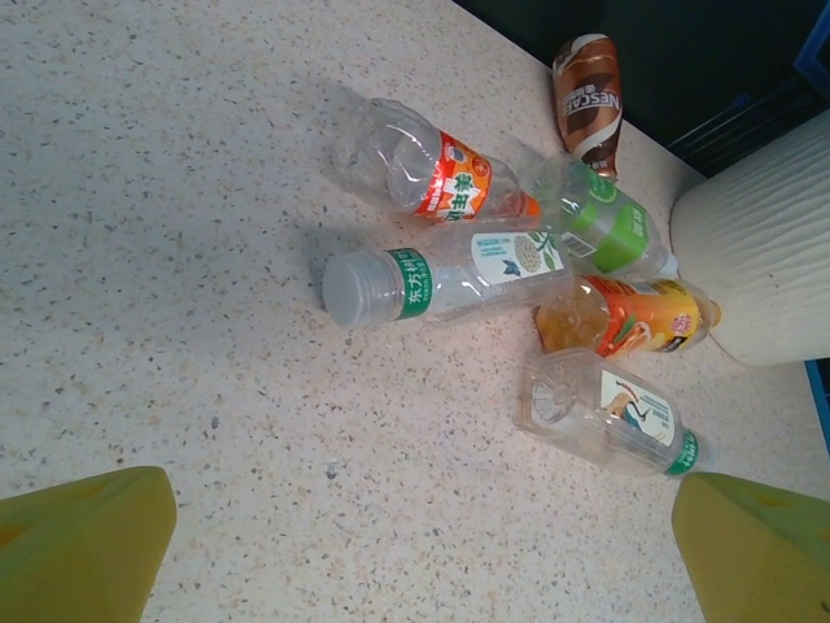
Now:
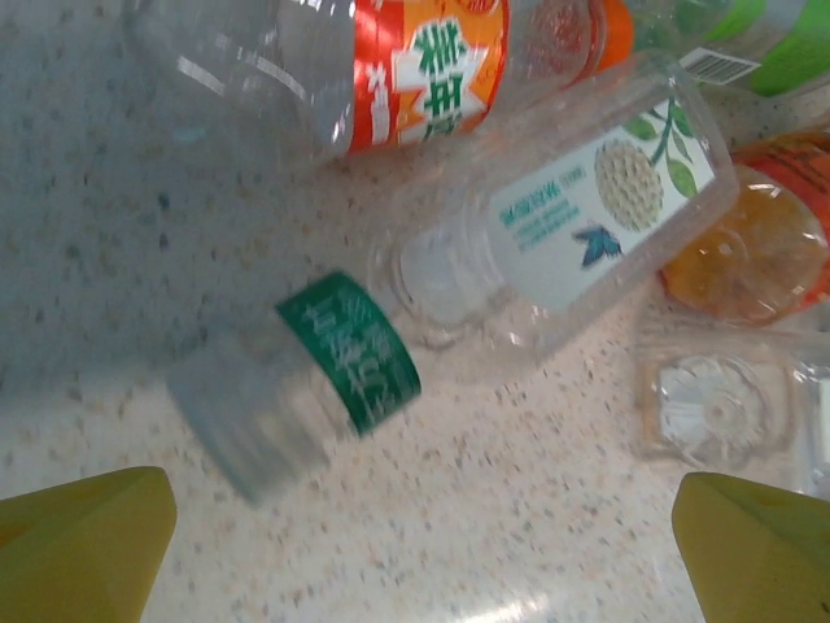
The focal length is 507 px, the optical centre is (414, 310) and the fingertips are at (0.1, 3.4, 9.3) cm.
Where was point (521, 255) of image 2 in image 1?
[482, 257]
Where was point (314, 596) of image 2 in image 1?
[341, 411]
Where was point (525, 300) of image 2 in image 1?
[481, 273]
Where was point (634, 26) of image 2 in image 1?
[541, 213]
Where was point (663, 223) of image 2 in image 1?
[539, 274]
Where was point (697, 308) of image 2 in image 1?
[556, 353]
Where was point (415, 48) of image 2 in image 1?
[455, 179]
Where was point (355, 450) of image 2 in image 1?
[376, 351]
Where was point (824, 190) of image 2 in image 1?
[610, 291]
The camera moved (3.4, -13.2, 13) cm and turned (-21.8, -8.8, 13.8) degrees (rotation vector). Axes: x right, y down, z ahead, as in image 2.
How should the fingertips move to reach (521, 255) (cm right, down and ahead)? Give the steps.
Match in image 1: (482, 257)
Lens distortion: small
Corrected for the turn = (482, 257) rotated by (21.8, 8.8, -13.8) degrees = (535, 10)
Shift in y = 10 - 255 = -245 px
Pixels from centre = 10 - 310 = -300 px
Depth = (focal length * move down - pixels from centre * move ahead) / shift = (507 * (-13.2) - (-300) * 13) / (-245) = (-6692.4 - (-3900)) / (-245) = -2792.4 / (-245) = 11.4 cm
Right of the camera = (x - centre x) * depth / focal length = (521 - 414) * 11.4 / 507 = 2.4 cm
Down from the camera = (y - centre y) * depth / focal length = (255 - 310) * 11.4 / 507 = -1.2 cm
Offset = (right, down, depth) - fingertips = (2.4, -1.2, 11.4) - (0.1, 3.4, 9.3) = (2.3, -4.6, 2.1) cm
Would closing now pinch that exact spot? no
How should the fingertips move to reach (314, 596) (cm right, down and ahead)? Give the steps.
Match in image 1: (341, 411)
Lens distortion: small
Corrected for the turn = (341, 411) rotated by (21.8, 8.8, -13.8) degrees = (422, 222)
Shift in y = 222 - 596 = -374 px
Pixels from centre = 222 - 310 = -88 px
Depth = (focal length * move down - pixels from centre * move ahead) / shift = (507 * (-13.2) - (-88) * 13) / (-374) = (-6692.4 - (-1144)) / (-374) = -5548.4 / (-374) = 14.8 cm
Right of the camera = (x - centre x) * depth / focal length = (314 - 414) * 14.8 / 507 = -2.9 cm
Down from the camera = (y - centre y) * depth / focal length = (596 - 310) * 14.8 / 507 = 8.3 cm
Offset = (right, down, depth) - fingertips = (-2.9, 8.3, 14.8) - (0.1, 3.4, 9.3) = (-3.0, 4.9, 5.5) cm
Would closing now pinch that exact spot? no
